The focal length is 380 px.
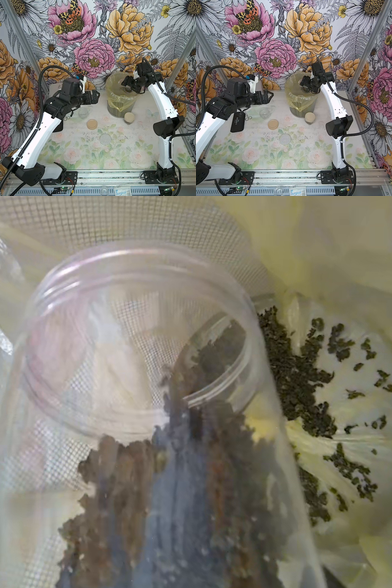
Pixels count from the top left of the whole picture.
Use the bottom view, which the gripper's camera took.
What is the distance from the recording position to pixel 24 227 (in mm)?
148

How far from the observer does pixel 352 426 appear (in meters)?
0.336

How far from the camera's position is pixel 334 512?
0.344 metres

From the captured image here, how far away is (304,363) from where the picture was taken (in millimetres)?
348

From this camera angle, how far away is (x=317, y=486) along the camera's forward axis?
1.145 feet

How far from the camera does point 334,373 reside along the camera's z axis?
0.341m

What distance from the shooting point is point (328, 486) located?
0.346 meters

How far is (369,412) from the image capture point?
13.05 inches

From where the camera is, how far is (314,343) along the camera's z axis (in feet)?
1.129
